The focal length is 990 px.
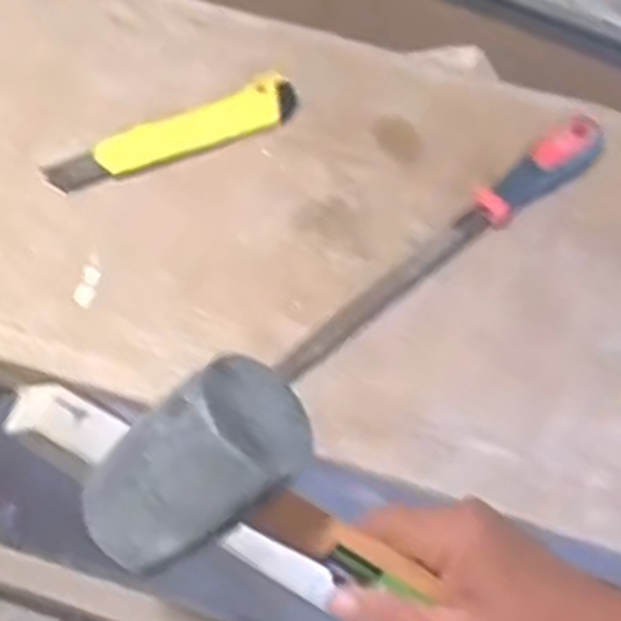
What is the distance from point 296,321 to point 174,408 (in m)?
0.24

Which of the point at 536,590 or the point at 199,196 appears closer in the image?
the point at 536,590

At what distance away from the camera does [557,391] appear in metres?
0.63

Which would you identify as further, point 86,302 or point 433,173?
point 433,173

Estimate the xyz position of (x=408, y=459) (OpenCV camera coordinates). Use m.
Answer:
(0.057, 0.087, 0.597)

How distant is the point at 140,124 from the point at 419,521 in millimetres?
350

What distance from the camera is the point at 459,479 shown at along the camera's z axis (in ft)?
1.96

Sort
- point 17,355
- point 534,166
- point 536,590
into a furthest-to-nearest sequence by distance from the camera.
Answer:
point 534,166, point 17,355, point 536,590

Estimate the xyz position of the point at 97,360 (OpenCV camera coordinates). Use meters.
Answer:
(-0.131, 0.030, 0.601)

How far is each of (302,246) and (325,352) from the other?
8.3cm

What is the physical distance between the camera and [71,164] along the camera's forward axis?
64.5cm

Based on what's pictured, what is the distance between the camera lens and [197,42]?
0.71m

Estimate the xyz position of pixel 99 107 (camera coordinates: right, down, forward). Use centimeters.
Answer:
(-14.8, -14.3, 67.8)

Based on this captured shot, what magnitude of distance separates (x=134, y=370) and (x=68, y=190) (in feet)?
0.44

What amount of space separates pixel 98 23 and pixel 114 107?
0.08 m

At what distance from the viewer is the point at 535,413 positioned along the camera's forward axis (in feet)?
2.03

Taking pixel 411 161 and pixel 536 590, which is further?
pixel 411 161

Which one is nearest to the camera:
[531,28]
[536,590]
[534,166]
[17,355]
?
[536,590]

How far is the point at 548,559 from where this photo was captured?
46.9 centimetres

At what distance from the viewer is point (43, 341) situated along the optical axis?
23.80 inches

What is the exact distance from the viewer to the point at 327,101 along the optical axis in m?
0.71

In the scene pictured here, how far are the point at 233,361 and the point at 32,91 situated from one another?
1.212 feet

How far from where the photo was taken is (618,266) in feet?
2.20
